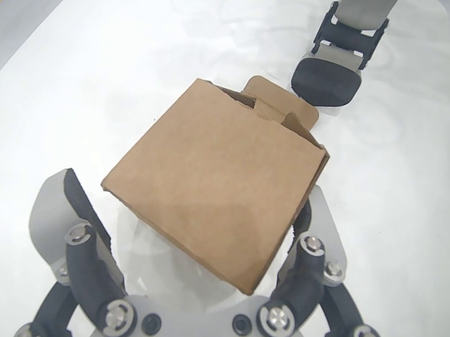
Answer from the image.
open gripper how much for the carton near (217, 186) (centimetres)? My estimate is 8.2 cm.
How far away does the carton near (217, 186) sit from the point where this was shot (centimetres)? Maybe 9.8 cm.
